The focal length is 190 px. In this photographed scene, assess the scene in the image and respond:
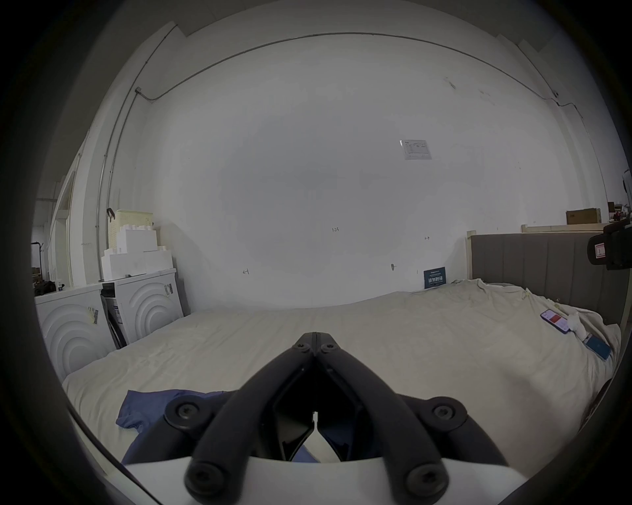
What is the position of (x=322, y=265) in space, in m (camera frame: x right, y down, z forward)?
(0.037, 0.078, 1.174)

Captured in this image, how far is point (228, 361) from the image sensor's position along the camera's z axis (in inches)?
21.44

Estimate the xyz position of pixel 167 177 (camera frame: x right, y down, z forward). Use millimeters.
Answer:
(-1376, -703, 1273)

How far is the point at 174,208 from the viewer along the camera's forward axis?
1277mm

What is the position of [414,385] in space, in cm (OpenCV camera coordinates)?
(24.2, 32.7, 34.4)

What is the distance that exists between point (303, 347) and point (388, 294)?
1.143 m

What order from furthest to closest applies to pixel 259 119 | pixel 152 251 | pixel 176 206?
pixel 176 206 > pixel 259 119 > pixel 152 251

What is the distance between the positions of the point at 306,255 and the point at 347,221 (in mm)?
336

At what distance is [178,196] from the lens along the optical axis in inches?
49.85

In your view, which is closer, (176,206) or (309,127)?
(309,127)

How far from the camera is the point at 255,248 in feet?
3.984

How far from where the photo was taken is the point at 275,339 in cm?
71.2

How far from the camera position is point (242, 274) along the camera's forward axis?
123.3 centimetres

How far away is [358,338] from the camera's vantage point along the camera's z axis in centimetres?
64.6

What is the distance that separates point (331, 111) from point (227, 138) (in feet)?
2.727

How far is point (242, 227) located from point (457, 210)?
4.995 feet

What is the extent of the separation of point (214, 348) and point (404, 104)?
6.404ft

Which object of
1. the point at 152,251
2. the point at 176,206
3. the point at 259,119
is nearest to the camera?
the point at 152,251

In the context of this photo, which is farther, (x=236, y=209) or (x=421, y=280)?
(x=236, y=209)

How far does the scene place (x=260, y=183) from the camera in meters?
1.186

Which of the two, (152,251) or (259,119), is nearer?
(152,251)

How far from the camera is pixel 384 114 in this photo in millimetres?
1068

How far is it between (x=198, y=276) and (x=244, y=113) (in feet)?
4.508
